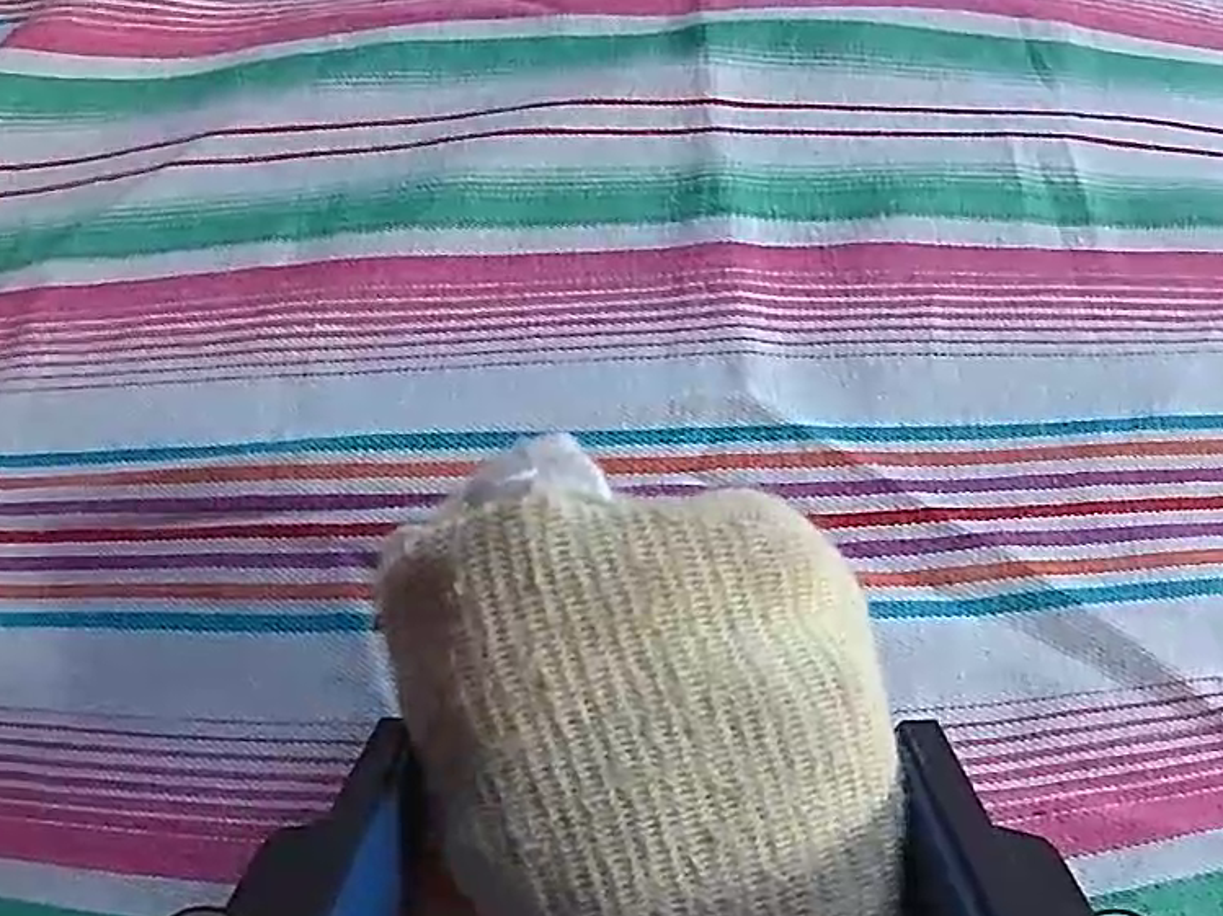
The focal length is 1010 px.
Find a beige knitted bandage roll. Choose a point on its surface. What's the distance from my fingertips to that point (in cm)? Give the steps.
Where the fingertips would meet: pixel (663, 755), depth ≈ 12.9 cm
Beige knitted bandage roll: pixel (645, 737), depth ≈ 9.8 cm
Forward = object depth - fingertip depth = 9.8 - 12.9 = -3.1 cm
Right of the fingertips ≈ -0.2 cm
Down from the fingertips ≈ -1.1 cm
Distance = √(forward² + right² + down²) = √((-3.1)² + (-0.2)² + (-1.1)²) = 3.3 cm
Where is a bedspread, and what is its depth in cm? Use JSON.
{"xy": [660, 149], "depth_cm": 19.3}
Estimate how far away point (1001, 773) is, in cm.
13.7
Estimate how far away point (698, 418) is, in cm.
16.4
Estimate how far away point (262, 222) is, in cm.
18.5
